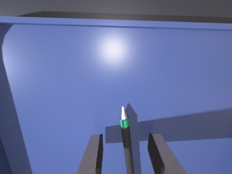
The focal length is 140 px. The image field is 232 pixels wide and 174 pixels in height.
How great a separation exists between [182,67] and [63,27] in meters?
0.088

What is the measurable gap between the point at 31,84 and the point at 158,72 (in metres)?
0.095

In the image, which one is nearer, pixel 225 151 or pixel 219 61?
pixel 219 61

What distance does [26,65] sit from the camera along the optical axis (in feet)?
0.317

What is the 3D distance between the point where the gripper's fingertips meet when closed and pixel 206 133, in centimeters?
7.3

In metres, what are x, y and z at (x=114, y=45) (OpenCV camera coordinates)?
(-0.001, -0.029, 0.094)

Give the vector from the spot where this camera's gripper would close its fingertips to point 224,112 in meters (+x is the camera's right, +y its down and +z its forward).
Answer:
(0.084, -0.024, 0.002)

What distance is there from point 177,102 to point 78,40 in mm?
89

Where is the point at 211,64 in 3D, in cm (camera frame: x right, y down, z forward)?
(7.1, -1.6, 10.1)

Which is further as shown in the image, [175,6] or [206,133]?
[206,133]

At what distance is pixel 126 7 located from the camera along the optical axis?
0.089 meters

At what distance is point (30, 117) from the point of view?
11.1cm

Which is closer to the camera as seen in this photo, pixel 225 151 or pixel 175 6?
pixel 175 6

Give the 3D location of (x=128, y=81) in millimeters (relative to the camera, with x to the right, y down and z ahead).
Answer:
(10, -4, 103)

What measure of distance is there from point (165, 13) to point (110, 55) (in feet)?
0.150

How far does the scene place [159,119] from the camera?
0.116 metres

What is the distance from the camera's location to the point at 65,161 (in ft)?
0.423

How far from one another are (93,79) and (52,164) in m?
0.095

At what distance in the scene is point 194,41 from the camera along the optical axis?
0.095 meters

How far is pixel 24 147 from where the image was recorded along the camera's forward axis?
12.2 centimetres

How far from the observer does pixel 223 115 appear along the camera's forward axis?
116 mm

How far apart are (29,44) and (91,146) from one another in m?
0.082

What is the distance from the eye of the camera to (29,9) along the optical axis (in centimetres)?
8.8
